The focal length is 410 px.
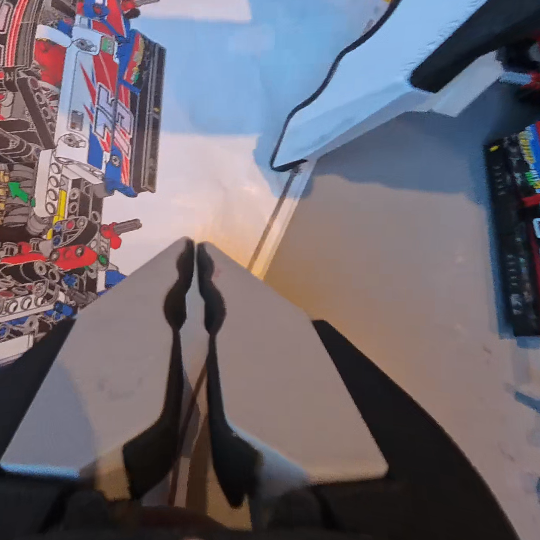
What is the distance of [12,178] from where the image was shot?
4.98 inches

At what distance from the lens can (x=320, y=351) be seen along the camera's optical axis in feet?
0.296

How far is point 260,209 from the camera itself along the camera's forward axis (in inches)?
6.80

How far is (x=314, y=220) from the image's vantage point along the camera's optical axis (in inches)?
7.29

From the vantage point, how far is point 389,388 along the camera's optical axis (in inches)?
3.27

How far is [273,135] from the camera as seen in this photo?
7.18 inches

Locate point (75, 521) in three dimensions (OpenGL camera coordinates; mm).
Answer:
(-27, -36, -52)

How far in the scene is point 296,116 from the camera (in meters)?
0.155

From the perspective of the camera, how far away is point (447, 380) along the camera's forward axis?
0.201 m

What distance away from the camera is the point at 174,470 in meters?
0.142
